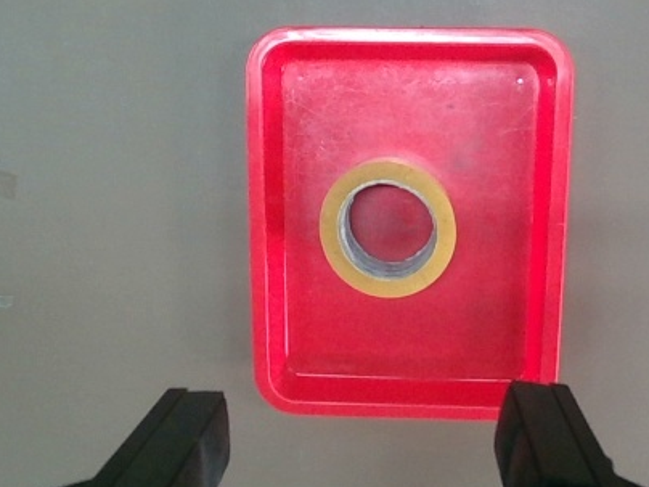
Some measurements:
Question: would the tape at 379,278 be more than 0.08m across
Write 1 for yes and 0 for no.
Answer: 1

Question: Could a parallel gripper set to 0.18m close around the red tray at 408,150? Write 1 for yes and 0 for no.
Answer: 0

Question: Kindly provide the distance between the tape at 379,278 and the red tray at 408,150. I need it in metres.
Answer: Around 0.115m, point to point.

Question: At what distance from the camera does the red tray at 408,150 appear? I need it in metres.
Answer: The red tray at 408,150 sits about 0.540m away.

